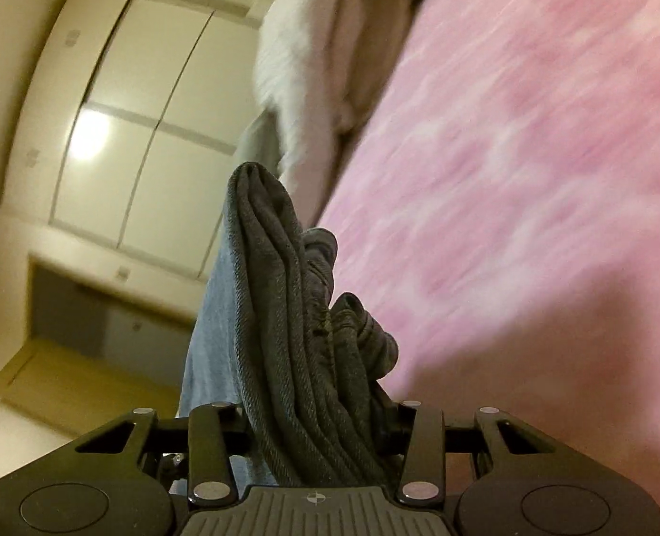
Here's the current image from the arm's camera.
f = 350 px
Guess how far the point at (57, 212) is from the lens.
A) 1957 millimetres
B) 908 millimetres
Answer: A)
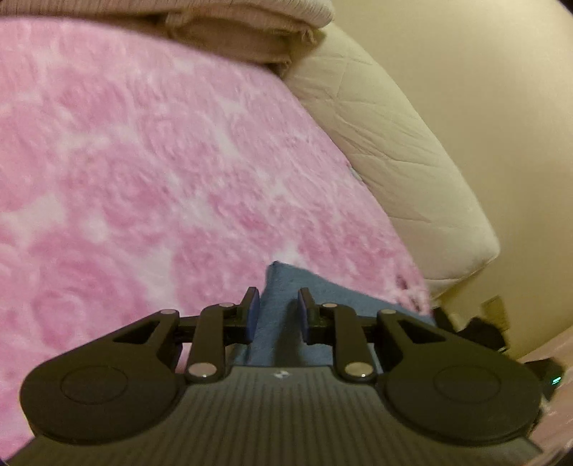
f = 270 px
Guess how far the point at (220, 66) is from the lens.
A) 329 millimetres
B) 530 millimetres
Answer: B)
